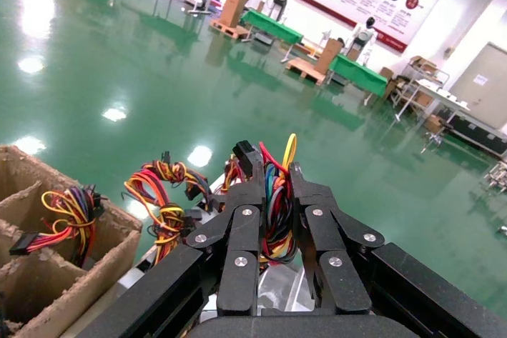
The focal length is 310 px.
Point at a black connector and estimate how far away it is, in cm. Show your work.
Position in the image: (18, 249)
Opposite edges: (16, 254), (34, 233)
Apparent size = sqrt((34 - 16)**2 + (254 - 233)**2) = 28 px
Real size ~ 3.2 cm
Depth = focal length * real size / apparent size = 310 * 3.2 / 28 = 35.4 cm
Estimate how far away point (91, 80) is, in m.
2.62
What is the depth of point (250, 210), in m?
0.12
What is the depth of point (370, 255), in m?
0.10
